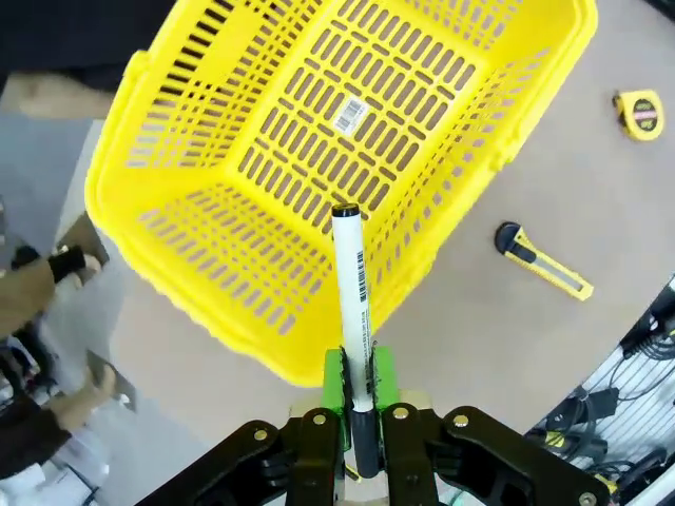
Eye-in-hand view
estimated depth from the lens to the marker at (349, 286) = 0.13 metres
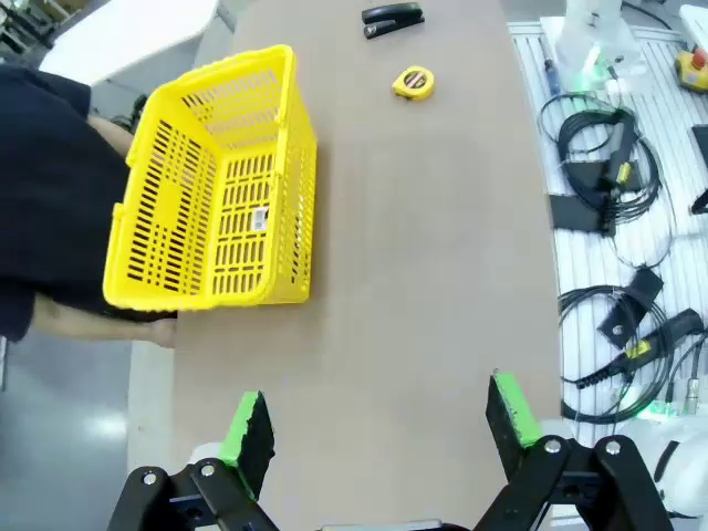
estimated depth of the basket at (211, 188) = 0.67 metres
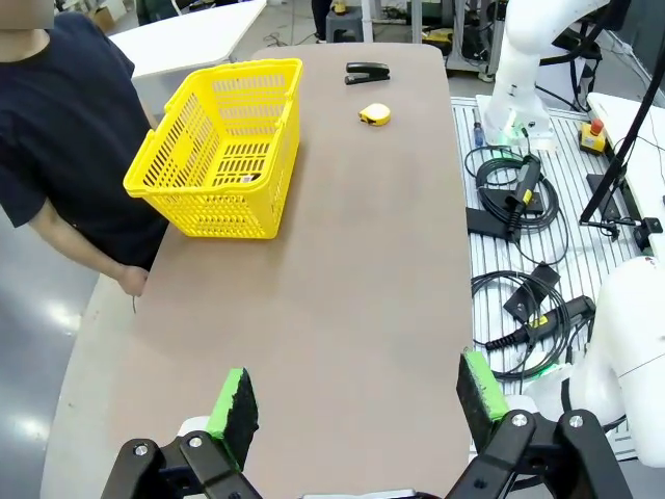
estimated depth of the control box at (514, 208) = 0.80 metres
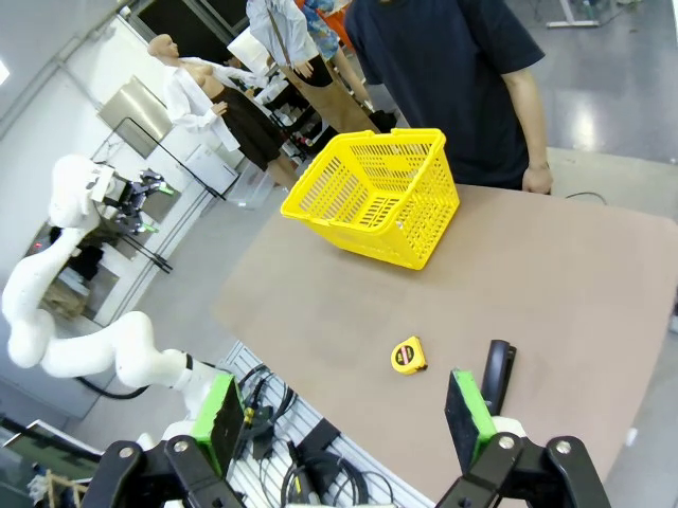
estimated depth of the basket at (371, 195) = 1.01 metres
